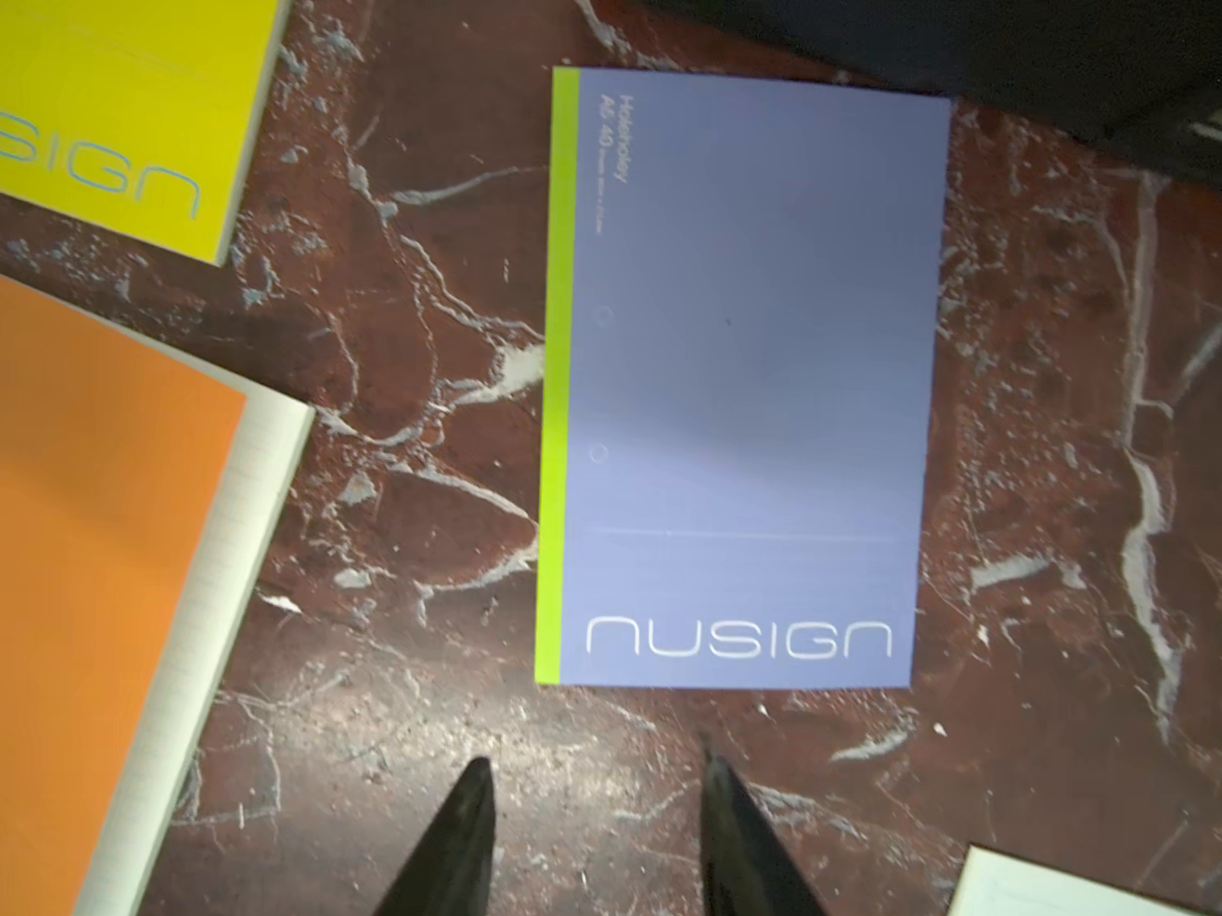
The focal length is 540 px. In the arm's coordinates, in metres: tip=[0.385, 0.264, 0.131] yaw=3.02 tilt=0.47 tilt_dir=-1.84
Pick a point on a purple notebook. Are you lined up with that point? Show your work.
Purple notebook: at (739, 377)
Spot straight below the gripper: (577, 617)
Offset right in the image ≈ 0.062 m
Offset up in the image ≈ 0.086 m
Image right, in the arm's axes = (cos(yaw), sin(yaw)) = (cos(3.02), sin(3.02)) = (-0.993, 0.121)
Image up, in the arm's axes = (-sin(yaw), cos(yaw)) = (-0.121, -0.993)
Move = offset right × image right + offset up × image up = 0.062 × (-0.993, 0.121) + 0.086 × (-0.121, -0.993) = (-0.072, -0.078) m
Goal = tip + move = (0.385, 0.264) + (-0.072, -0.078) = (0.313, 0.186) m
Length of the move = √((-0.072)² + (-0.078)²) = 0.106 m
Lined up (within 0.02 m)? 0.106 ≥ 0.02, so no
